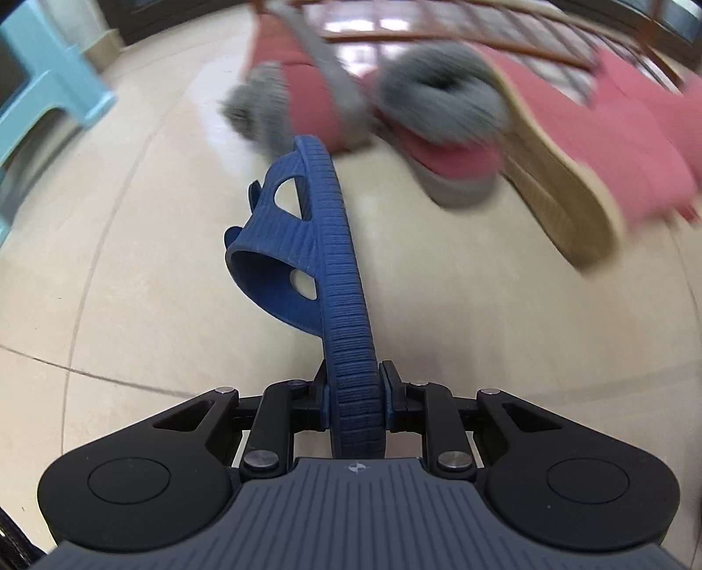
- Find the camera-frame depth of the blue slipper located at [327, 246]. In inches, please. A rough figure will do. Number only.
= 5
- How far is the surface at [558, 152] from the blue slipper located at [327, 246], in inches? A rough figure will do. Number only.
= 6
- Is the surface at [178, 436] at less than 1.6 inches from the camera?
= No
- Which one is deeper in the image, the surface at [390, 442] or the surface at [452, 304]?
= surface at [452, 304]
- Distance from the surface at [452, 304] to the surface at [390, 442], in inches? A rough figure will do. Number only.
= 4
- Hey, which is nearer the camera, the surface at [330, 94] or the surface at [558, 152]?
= surface at [558, 152]
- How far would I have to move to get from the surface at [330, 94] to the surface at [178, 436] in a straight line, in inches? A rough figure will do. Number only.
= 10
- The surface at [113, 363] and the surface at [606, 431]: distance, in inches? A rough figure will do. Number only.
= 15
